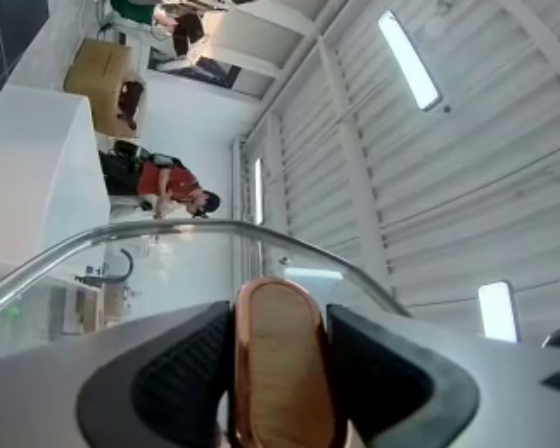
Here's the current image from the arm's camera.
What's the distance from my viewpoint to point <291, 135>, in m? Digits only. 4.064
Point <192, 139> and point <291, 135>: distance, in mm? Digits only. 2188
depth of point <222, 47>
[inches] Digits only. 130.6
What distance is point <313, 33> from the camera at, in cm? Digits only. 312.7
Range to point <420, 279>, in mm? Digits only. 2009
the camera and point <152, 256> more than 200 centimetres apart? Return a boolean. True
